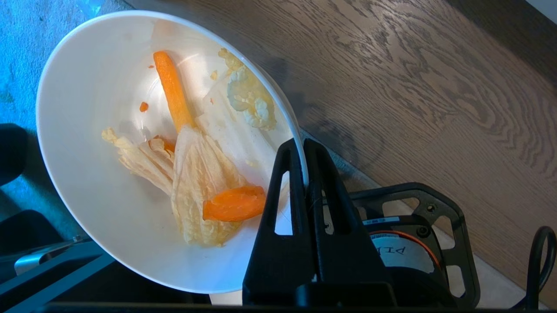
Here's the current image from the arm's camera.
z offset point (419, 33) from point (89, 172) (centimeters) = 48.9
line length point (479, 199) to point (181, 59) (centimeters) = 88.9
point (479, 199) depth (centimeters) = 77.0
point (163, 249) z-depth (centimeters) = 15.9
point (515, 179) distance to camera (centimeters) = 72.7
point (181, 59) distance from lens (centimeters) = 14.2
